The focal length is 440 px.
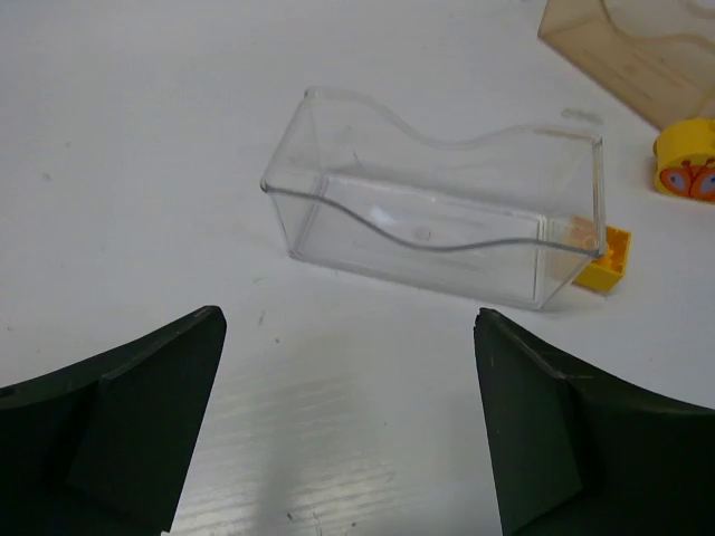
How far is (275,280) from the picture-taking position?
257mm

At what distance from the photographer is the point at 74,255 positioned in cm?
26.9

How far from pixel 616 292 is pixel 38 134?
16.19 inches

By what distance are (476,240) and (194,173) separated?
0.195 metres

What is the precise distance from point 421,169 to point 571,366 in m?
0.229

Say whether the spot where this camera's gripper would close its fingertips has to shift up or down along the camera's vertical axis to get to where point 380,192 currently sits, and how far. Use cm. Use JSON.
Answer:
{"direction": "up", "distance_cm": 6.9}

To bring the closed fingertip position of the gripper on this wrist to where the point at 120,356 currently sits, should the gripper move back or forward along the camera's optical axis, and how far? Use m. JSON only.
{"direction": "back", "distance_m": 0.045}

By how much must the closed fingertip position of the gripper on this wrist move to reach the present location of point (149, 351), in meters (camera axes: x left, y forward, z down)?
(0.046, -0.041, 0.003)

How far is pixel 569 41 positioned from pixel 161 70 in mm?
340

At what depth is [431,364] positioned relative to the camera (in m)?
0.229

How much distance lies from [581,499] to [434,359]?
165 mm

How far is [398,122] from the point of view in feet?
1.072

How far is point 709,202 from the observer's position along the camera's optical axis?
0.927 feet

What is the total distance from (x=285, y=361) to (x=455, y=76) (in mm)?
267

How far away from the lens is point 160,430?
4.37 inches

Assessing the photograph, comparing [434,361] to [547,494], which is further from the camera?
[434,361]

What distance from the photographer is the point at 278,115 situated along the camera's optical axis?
13.07 inches

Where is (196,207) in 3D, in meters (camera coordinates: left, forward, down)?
(0.106, 0.287, -0.043)

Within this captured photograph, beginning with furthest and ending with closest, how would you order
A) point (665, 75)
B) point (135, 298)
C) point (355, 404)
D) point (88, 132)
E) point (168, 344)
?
1. point (88, 132)
2. point (665, 75)
3. point (135, 298)
4. point (355, 404)
5. point (168, 344)

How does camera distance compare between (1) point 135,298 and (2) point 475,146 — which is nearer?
(1) point 135,298

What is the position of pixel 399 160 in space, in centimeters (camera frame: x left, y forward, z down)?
(-2.9, 30.6, -7.8)

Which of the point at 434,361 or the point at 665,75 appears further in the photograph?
the point at 665,75

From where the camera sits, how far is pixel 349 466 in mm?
203

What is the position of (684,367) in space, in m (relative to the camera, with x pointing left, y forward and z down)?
(-0.170, 0.225, 0.050)

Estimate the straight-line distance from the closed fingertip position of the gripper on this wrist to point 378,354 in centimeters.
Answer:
8.9

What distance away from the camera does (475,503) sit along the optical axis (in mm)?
195

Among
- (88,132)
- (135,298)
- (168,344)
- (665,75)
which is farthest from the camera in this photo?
(88,132)
